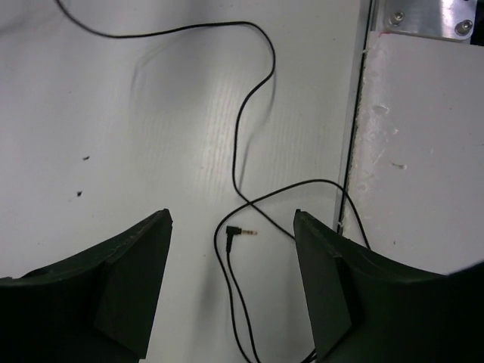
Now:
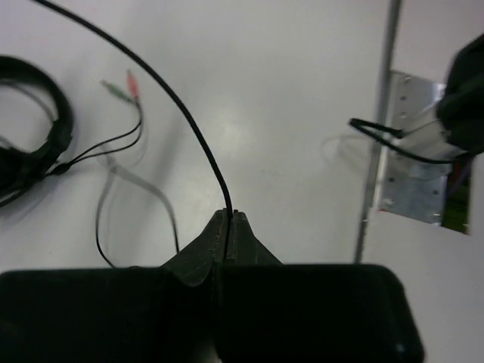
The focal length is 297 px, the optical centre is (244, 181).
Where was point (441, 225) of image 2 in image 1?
[472, 44]
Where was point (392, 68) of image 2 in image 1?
out of view
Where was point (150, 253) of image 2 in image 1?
[95, 122]
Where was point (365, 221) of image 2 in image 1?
[365, 51]
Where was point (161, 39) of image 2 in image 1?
out of view
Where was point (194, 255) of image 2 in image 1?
on the gripper
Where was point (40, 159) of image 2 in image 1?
out of view
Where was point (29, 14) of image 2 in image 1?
out of view
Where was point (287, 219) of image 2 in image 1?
[260, 62]
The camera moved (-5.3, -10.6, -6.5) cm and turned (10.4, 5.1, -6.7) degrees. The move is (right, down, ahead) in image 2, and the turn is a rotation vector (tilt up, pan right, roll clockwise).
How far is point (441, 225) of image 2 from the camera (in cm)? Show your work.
In image 1: (472, 44)
Lens distortion: small
Corrected for the turn = (472, 44) rotated by (-10.4, -5.1, 6.7) degrees = (432, 133)
Disparity in y = 133 − 225 = -92 px
Pixels from centre = 133 − 181 = -48 px
Depth = (focal length × move down − pixels from centre × move ahead) / disparity = (297 × (-10.6) − (-48) × (-6.5)) / (-92) = (-3148.2 − 312) / (-92) = -3460.2 / (-92) = 37.6 cm
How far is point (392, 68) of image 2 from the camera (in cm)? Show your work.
In image 1: out of view, so can't triangulate
Estimated depth ≈ 41.9 cm
